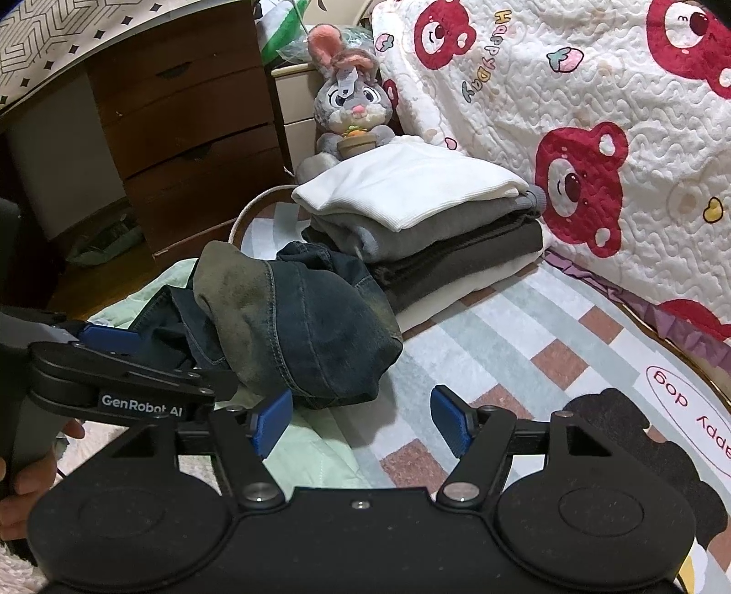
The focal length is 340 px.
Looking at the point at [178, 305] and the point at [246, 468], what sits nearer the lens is the point at [246, 468].
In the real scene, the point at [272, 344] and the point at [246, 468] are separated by 254 mm, point to point.
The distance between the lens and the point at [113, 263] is 842 mm.
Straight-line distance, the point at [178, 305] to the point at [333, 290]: 241 mm.
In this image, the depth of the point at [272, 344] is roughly 312 mm.
